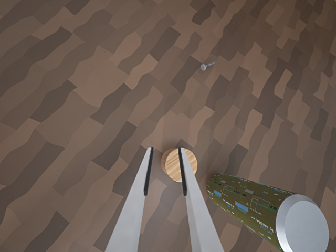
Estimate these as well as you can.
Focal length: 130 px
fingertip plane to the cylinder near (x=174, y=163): 60 mm
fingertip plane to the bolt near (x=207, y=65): 217 mm
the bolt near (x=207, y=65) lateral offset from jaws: Right: 85 mm
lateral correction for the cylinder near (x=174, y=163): Right
